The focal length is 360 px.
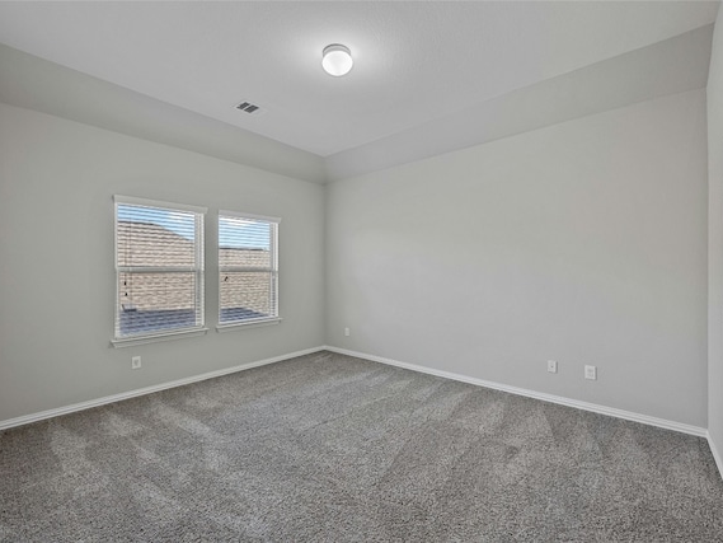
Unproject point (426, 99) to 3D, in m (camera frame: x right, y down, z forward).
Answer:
(0.60, -1.59, 3.37)

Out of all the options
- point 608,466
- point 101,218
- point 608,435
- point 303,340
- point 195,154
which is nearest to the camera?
point 608,466

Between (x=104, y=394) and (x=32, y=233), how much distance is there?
161 centimetres

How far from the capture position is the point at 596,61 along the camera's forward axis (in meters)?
2.79

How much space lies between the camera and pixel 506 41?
2528mm

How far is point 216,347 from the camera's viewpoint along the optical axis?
4.38 meters

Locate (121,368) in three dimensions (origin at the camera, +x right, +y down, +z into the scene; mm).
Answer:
(-2404, 966, 3626)

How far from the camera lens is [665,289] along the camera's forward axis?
2.97 metres

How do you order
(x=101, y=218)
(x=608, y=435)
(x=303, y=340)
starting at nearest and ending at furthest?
(x=608, y=435) → (x=101, y=218) → (x=303, y=340)

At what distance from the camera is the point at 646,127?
302 cm

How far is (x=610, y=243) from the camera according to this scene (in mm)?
3212

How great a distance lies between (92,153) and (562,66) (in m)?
4.17

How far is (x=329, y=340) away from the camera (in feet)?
18.7

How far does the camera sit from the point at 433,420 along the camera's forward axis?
10.3 ft

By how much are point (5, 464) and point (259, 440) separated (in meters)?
1.63

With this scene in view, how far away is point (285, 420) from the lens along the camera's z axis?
125 inches

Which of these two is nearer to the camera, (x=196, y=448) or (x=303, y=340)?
(x=196, y=448)

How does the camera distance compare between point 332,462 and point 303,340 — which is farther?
point 303,340

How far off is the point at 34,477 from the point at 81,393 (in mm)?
1225

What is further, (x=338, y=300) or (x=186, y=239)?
(x=338, y=300)

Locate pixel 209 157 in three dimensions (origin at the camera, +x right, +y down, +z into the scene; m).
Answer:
(-1.79, -1.34, 4.26)

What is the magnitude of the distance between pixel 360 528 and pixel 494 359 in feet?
8.48

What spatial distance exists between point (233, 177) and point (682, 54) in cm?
437
